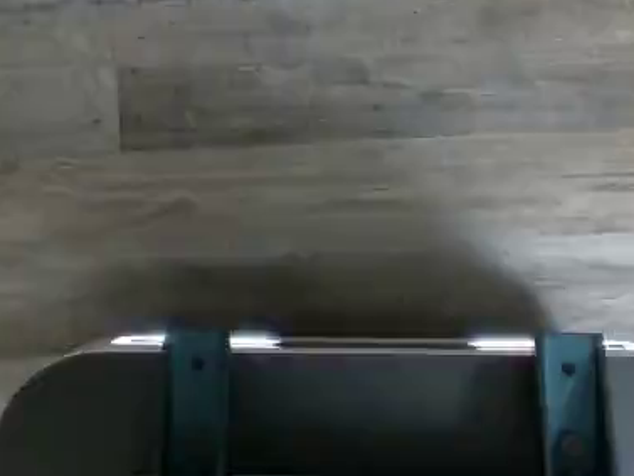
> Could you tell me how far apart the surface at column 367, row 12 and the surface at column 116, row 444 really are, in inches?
20.1
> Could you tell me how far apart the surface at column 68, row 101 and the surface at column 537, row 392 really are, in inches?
22.1
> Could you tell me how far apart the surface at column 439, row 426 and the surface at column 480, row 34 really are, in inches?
18.1
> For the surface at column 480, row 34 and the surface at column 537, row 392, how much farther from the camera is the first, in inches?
12.9
